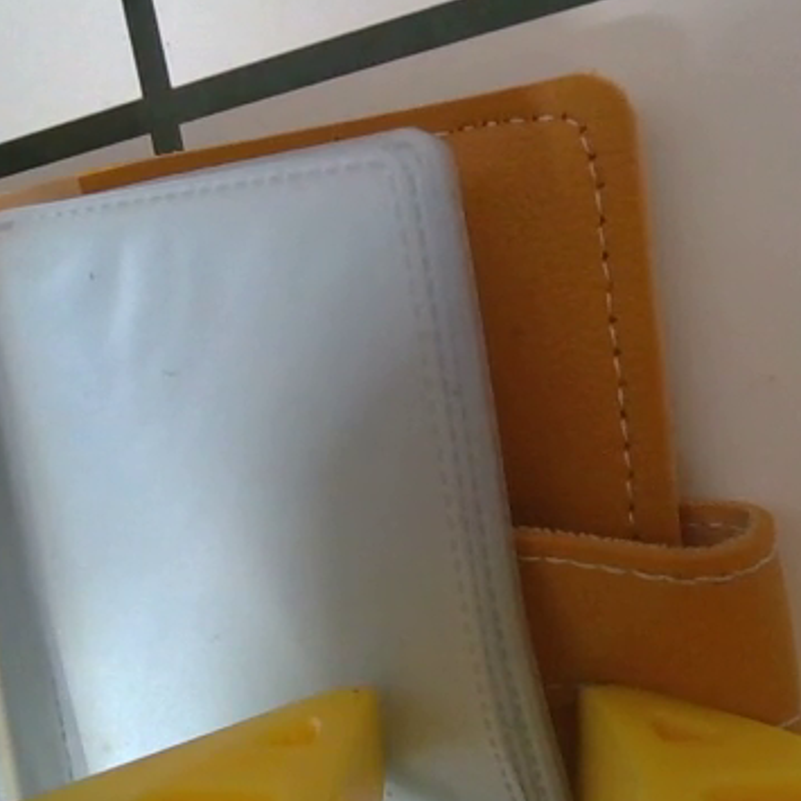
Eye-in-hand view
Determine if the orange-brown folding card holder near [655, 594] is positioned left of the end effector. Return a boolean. False
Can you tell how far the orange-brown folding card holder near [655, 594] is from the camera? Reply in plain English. The range from the camera to the orange-brown folding card holder near [655, 594] is 7.9 centimeters.
